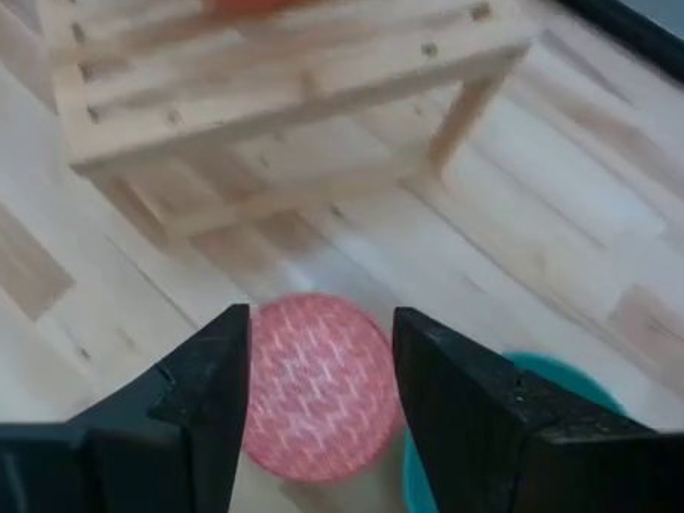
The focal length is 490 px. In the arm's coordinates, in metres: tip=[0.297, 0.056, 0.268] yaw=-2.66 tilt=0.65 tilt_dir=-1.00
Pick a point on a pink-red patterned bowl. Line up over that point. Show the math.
Pink-red patterned bowl: at (319, 384)
Going straight down, the gripper lands at: (319, 369)
Error right in the image ≈ -0.001 m
Error up in the image ≈ -0.010 m
Image right, in the arm's axes = (cos(yaw), sin(yaw)) = (cos(-2.66), sin(-2.66)) = (-0.886, -0.463)
Image up, in the arm's axes = (-sin(yaw), cos(yaw)) = (0.463, -0.886)
Move = error right × image right + error up × image up = -0.001 × (-0.886, -0.463) + (-0.010) × (0.463, -0.886) = (-0.004, 0.009) m
New position = tip + move = (0.297, 0.056) + (-0.004, 0.009) = (0.293, 0.065) m
Distance to move = √((-0.004)² + 0.009²) = 0.010 m
Lined up before moving (within 0.02 m)? 0.010 < 0.02, so yes
